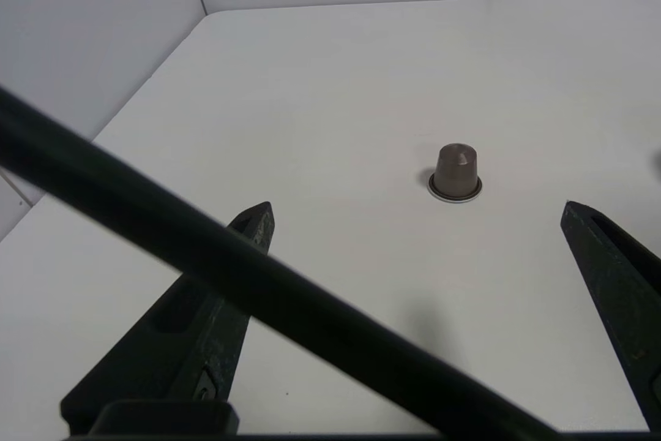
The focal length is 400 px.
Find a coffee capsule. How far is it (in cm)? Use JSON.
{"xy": [455, 171], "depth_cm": 28.6}
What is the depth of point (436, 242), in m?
0.274
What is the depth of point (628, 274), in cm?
9.1
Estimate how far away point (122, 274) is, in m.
0.280
